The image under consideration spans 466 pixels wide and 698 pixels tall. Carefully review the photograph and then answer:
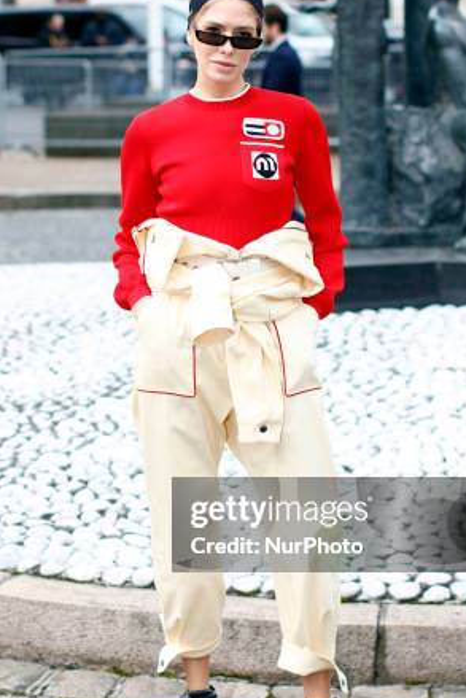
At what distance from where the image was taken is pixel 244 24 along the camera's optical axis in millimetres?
4005

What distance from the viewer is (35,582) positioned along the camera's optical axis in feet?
17.0

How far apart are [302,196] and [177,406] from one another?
577 millimetres

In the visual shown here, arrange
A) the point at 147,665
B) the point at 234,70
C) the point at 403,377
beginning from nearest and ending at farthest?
the point at 234,70
the point at 147,665
the point at 403,377

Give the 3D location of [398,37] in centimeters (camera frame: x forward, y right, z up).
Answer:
(2433, 220, 414)

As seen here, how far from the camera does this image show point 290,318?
4.14m

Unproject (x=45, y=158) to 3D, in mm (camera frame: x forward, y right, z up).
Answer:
(20845, -2133, 2169)

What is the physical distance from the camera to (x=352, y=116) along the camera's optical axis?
10122 mm

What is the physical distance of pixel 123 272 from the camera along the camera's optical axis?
4.20 metres

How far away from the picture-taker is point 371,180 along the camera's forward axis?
10142mm

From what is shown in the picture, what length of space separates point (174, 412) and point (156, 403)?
0.15 ft

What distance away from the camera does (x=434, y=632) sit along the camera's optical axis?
4.80 metres

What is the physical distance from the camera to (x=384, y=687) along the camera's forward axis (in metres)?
4.83

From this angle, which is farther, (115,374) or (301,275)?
(115,374)

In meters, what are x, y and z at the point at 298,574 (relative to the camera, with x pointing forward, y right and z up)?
(4.08, 0.15, -0.50)

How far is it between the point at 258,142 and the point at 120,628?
5.13ft

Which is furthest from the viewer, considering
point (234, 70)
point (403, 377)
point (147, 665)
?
point (403, 377)

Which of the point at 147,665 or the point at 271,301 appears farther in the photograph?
the point at 147,665

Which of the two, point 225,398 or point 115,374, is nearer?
point 225,398

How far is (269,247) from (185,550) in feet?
2.40

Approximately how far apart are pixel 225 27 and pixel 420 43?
6781 millimetres

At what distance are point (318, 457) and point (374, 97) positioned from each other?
6274 mm

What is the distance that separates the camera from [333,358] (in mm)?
7809
